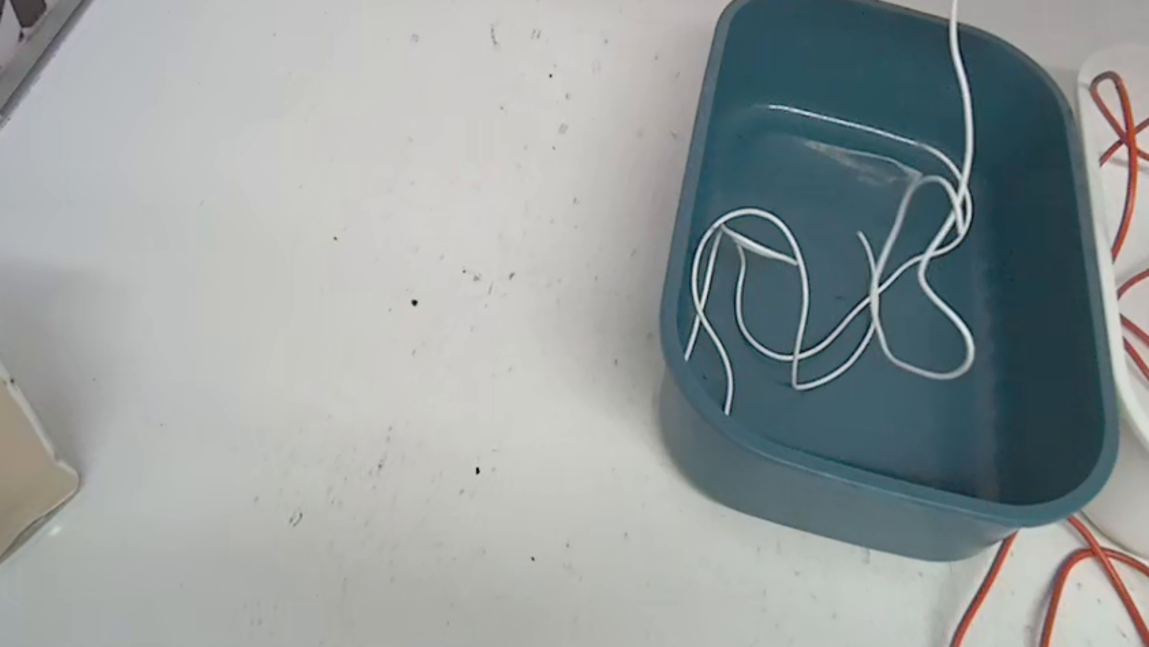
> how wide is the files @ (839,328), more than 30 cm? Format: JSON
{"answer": null}
